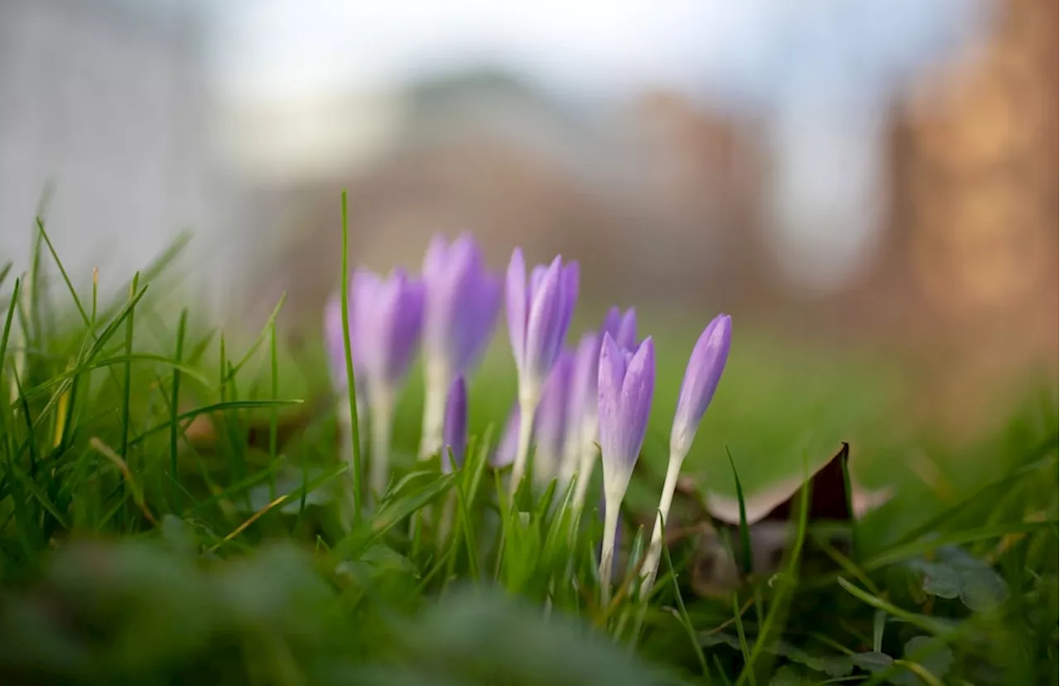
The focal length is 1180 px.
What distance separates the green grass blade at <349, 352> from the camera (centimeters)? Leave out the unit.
31.3
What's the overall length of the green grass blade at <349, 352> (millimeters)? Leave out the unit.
85
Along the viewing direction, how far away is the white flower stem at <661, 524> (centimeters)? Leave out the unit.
29.9
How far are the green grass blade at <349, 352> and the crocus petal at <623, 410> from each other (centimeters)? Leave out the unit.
7.4
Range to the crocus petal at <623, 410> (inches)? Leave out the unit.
12.0
